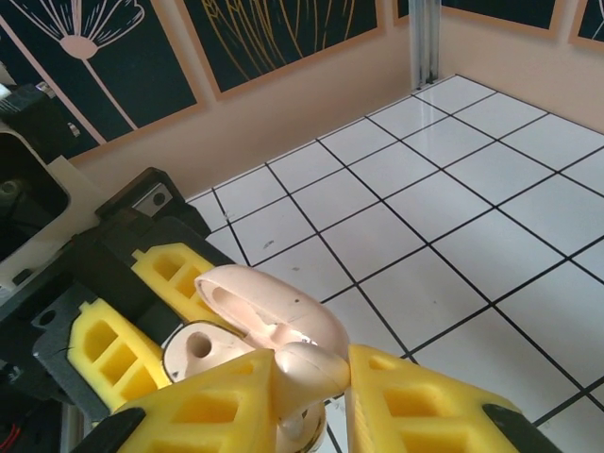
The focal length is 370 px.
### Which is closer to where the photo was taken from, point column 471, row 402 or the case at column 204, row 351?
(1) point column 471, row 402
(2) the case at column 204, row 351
1

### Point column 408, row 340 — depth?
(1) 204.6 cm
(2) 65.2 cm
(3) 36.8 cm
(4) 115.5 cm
3

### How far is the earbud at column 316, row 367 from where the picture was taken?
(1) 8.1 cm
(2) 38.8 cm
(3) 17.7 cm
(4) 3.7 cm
1

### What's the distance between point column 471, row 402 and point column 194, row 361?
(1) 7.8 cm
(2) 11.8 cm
1

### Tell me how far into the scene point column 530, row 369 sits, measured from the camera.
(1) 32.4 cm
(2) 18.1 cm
1

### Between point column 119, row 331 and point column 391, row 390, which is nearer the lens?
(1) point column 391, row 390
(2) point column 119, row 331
1

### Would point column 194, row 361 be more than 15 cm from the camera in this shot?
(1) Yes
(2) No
2

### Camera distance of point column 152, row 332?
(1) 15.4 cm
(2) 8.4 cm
1

